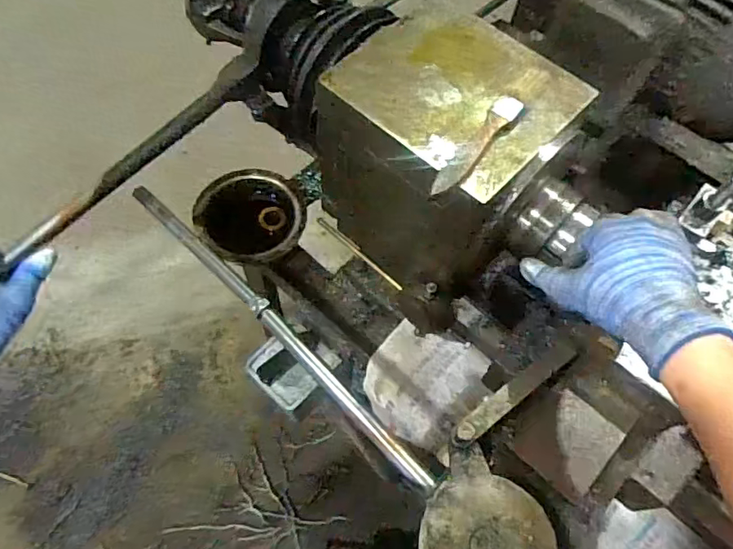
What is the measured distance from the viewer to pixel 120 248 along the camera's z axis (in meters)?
1.283

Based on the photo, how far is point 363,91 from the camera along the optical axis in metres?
0.426

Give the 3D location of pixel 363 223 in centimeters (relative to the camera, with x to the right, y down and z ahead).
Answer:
(-0.3, -5.3, 56.2)

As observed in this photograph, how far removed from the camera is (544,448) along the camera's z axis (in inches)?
17.68

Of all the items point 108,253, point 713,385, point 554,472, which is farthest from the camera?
point 108,253

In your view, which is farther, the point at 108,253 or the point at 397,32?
the point at 108,253

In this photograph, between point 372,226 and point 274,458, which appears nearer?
point 372,226

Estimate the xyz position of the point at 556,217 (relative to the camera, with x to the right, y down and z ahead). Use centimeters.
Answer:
(15.6, -4.6, 44.2)

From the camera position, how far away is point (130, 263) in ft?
4.349

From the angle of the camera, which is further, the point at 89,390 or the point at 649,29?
the point at 89,390

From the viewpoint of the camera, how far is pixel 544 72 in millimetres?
438

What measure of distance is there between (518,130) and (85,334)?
1.183 meters

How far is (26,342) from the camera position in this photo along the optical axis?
123.8cm

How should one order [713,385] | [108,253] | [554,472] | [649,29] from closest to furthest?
[713,385], [554,472], [649,29], [108,253]

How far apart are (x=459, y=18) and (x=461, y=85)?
8.0 cm

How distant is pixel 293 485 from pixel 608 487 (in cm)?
93.2

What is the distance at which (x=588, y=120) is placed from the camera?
2.110ft

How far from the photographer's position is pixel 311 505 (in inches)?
48.60

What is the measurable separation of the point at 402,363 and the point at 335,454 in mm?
739

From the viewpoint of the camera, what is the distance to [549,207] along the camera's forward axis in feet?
1.460

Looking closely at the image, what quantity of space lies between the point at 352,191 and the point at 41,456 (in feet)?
3.634

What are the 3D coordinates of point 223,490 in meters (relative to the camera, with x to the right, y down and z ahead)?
(-0.329, 0.499, 1.238)

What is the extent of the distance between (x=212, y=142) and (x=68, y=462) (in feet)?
3.067
